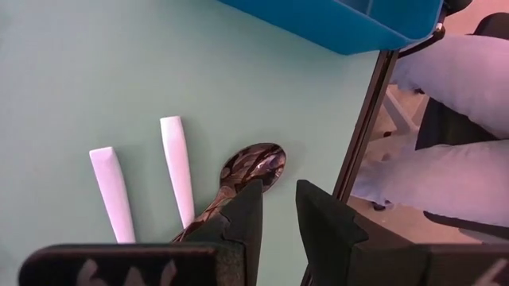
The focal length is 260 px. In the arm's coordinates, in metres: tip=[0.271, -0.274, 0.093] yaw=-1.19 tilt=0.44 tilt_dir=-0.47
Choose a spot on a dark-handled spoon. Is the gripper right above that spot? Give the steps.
Dark-handled spoon: pixel (247, 168)
Going straight down, the gripper lands at: (232, 164)
Error right in the picture ≈ 0.010 m
Error up in the picture ≈ -0.003 m
Picture right, in the arm's axes = (cos(yaw), sin(yaw)) = (cos(-1.19), sin(-1.19)) = (0.372, -0.928)
Picture up, in the arm's axes = (-sin(yaw), cos(yaw)) = (0.928, 0.372)
Move = error right · picture right + error up · picture up = 0.010 · (0.372, -0.928) + (-0.003) · (0.928, 0.372) = (0.001, -0.010) m
Target = tip + move = (0.271, -0.274) + (0.001, -0.010) = (0.272, -0.284) m
Length of the move = √(0.001² + (-0.010)²) = 0.010 m
Lined up (within 0.02 m)? 0.010 < 0.02, so yes
